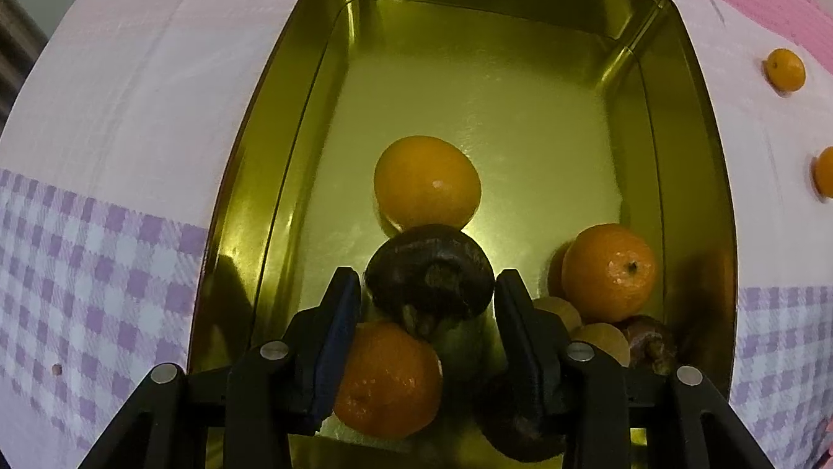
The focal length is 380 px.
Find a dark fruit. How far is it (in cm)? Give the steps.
Position in the image: (431, 275)
Edge pixels: (374, 303), (484, 254)
Size in the image = √((484 - 374)² + (303 - 254)²) = 120 px
True size ≈ 3.5 cm
Depth = focal length · true size / size in the image = 380 · 3.5 / 120 = 11.1 cm
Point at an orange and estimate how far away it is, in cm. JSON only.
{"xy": [390, 384], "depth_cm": 10.0}
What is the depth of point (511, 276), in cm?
10.5
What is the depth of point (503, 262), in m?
0.149
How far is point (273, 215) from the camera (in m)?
0.145
